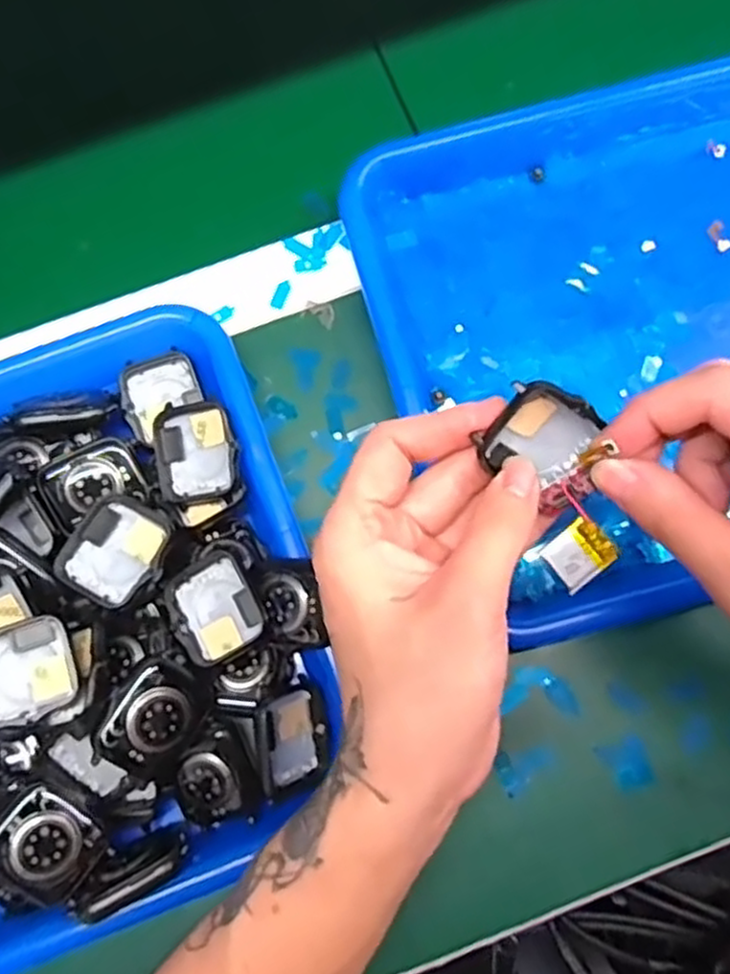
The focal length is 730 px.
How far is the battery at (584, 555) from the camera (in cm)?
25.3
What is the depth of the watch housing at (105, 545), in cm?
30.7
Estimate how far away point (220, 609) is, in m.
0.31
